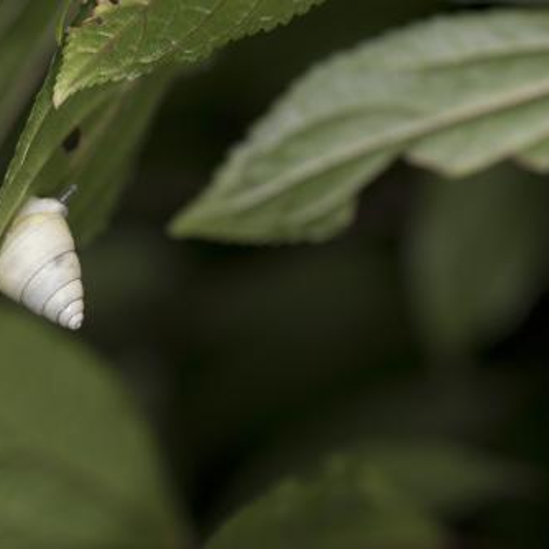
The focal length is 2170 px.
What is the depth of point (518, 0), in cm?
38.9
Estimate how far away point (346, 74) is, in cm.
38.7
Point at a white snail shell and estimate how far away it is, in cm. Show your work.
Position in the image: (40, 265)
Opposite edges: (30, 199), (51, 321)
Size in pixels = √((51 − 30)² + (321 − 199)²) = 124 px
Real size ≈ 1.9 cm
Depth = focal length × real size / size in pixels = 2170 × 1.9 / 124 = 33.2 cm
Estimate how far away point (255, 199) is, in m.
0.384
